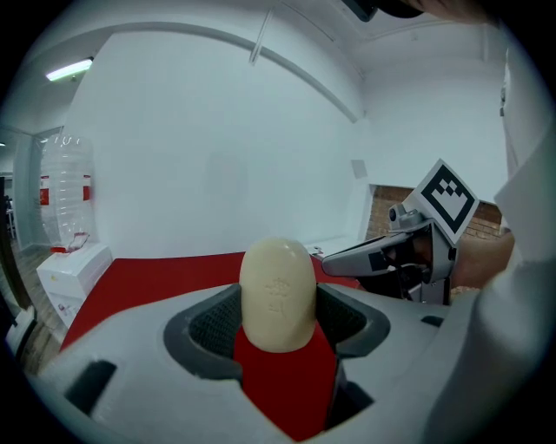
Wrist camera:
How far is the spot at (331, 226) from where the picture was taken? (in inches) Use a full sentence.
The spot at (331, 226) sits 50.0 inches from the camera.

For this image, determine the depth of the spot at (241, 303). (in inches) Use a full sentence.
From where the picture was taken, the spot at (241, 303) is about 3.2 inches away.

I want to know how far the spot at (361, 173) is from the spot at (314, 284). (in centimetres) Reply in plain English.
Straight-line distance, the spot at (361, 173) to the spot at (314, 284): 158.8 centimetres.

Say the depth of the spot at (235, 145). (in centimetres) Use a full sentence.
In this image, the depth of the spot at (235, 145) is roughly 62.0 centimetres.

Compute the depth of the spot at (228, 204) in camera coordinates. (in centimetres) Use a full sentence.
From where the picture was taken, the spot at (228, 204) is about 67.8 centimetres away.

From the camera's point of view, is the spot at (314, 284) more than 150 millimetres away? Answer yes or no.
No.

